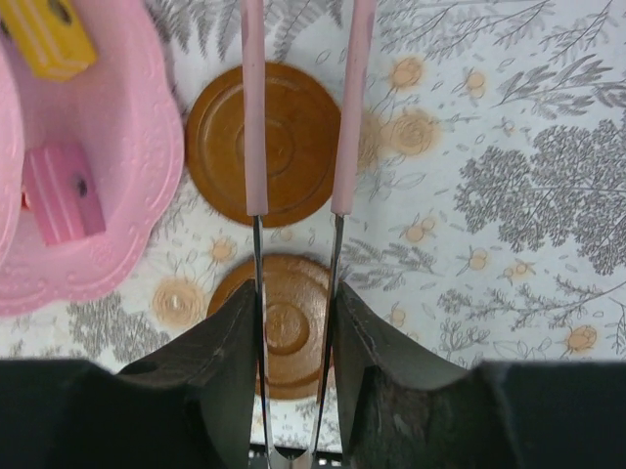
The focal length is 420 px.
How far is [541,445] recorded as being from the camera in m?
0.031

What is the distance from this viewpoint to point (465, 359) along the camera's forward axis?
30.7 cm

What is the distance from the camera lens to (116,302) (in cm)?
31.4

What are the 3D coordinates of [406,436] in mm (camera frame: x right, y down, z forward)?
(12, 26, 54)

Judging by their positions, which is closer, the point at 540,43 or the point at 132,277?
the point at 540,43

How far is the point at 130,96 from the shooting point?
0.283 m

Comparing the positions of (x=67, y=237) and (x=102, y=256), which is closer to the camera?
(x=67, y=237)

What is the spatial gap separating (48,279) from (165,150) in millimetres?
133

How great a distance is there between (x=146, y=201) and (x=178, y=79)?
8.6 centimetres

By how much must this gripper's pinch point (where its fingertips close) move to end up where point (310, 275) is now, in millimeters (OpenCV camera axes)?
(4, 8, 144)

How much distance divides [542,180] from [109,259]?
0.991 feet

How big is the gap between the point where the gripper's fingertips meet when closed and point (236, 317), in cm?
4.6

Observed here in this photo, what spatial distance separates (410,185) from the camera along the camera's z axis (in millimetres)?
289

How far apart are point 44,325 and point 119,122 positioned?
0.170 meters

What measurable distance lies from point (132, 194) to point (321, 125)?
14.0 cm

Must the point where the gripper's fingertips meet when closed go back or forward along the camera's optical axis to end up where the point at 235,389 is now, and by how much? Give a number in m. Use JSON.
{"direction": "back", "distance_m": 0.064}

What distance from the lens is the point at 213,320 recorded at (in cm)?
10.3

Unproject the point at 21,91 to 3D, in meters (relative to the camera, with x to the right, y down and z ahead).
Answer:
(-0.202, -0.099, 0.284)

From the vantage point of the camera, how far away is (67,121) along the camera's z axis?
0.289 meters

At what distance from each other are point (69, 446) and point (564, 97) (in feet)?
1.052

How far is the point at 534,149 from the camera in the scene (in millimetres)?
281

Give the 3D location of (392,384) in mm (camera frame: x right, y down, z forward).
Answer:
(11, 22, 61)

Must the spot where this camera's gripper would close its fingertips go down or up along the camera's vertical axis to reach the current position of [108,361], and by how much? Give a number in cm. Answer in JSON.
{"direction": "down", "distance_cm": 7.9}

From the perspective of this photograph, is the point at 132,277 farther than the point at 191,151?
Yes

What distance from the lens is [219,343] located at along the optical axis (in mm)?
89
